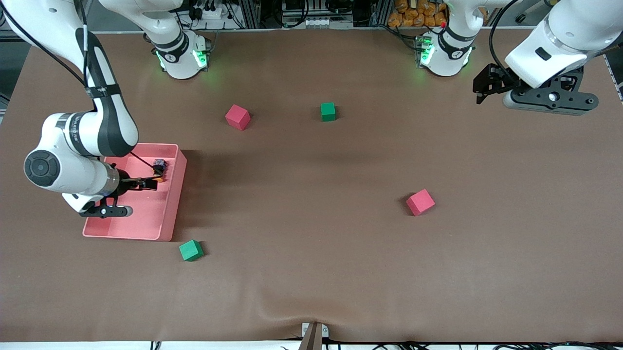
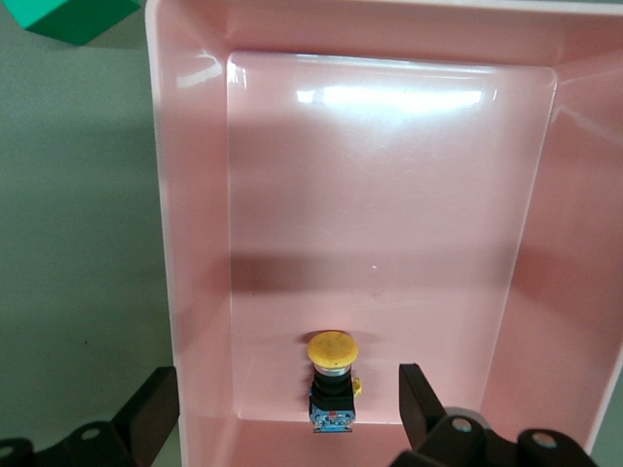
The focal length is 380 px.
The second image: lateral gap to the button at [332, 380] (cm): 2.6 to the right
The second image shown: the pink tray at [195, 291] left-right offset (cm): 5.7 to the left
